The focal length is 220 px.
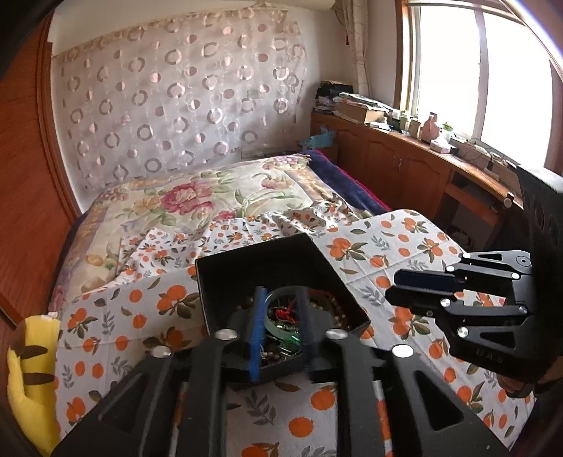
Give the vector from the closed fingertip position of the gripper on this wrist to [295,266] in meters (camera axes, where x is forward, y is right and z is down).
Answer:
(0.122, 0.017, -0.003)

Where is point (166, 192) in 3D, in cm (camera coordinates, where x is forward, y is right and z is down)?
(101.5, -60.9, -24.8)

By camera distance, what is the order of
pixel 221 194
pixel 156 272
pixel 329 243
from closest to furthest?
pixel 329 243 < pixel 156 272 < pixel 221 194

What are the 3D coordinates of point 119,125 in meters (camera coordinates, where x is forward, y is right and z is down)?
(1.261, -1.368, -0.967)

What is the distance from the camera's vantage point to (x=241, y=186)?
1034mm

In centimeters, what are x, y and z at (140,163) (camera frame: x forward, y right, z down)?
(156.4, -125.9, -67.7)

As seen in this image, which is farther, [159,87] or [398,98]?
[398,98]

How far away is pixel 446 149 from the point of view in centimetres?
100.4

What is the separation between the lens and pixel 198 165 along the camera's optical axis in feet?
6.04

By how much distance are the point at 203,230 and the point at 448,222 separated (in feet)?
5.20

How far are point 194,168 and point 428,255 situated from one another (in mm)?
1993

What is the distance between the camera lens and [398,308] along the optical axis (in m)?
0.23

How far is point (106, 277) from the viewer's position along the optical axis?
534 mm

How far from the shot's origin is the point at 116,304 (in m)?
0.22

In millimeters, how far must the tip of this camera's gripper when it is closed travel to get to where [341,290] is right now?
86

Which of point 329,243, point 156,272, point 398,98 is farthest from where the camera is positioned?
point 398,98

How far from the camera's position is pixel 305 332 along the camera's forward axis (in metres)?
0.09

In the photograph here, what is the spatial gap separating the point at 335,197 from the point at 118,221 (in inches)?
39.41

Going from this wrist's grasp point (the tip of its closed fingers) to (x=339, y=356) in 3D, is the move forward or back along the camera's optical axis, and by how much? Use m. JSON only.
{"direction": "back", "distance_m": 0.061}

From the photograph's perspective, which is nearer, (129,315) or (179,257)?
(129,315)

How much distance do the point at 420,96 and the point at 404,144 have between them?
2.453 feet

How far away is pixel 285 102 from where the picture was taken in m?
1.76

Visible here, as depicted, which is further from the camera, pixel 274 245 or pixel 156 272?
pixel 156 272

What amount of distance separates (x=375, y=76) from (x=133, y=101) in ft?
7.10

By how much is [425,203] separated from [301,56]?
67.47 inches

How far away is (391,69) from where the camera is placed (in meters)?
1.27

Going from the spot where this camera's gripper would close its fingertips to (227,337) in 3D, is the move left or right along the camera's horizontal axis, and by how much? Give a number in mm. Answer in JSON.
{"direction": "left", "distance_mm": 21}
